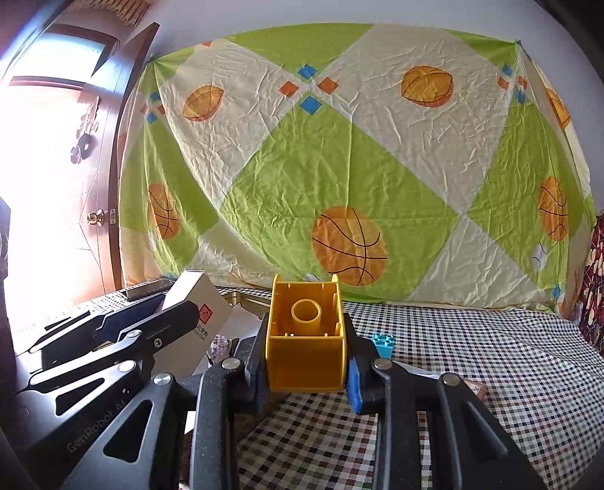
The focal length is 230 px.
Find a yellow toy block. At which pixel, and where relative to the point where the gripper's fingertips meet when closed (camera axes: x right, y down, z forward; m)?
[306, 351], offset (0.000, -0.001, -0.043)

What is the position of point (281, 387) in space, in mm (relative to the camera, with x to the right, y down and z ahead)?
(-10, 55, 89)

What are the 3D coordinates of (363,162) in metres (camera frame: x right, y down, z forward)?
(0.115, -0.190, 0.416)

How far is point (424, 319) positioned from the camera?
404 millimetres

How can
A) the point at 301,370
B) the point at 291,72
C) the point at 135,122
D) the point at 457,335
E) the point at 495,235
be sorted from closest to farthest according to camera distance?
the point at 301,370, the point at 457,335, the point at 495,235, the point at 291,72, the point at 135,122

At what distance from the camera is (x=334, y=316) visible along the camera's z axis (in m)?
0.10

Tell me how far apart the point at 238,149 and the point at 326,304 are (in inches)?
19.01

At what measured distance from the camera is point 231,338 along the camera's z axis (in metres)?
0.33

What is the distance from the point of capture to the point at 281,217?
1.568 feet

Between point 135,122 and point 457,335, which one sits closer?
point 457,335

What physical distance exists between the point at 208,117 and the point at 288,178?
11.34 inches

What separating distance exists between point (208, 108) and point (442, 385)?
66.6 centimetres

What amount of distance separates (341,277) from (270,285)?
0.18 m

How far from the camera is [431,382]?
67mm

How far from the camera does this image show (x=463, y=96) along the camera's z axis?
327 millimetres

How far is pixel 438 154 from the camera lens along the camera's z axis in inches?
14.74

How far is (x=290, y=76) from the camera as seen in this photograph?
1.352 feet

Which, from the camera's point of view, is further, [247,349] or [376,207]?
[376,207]
